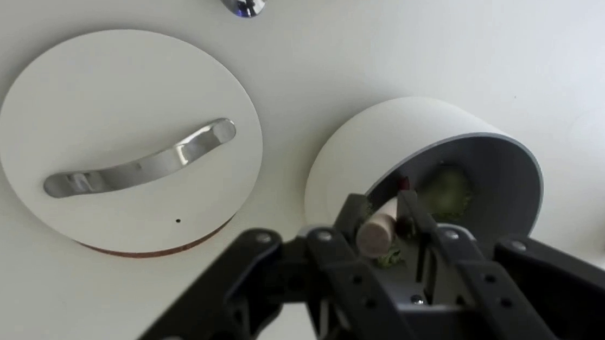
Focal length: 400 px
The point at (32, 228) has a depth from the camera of 35.8 centimetres.
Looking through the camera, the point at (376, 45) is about 36.7 centimetres away.
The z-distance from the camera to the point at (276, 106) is 36.8 centimetres.
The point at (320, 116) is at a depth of 38.6 centimetres.
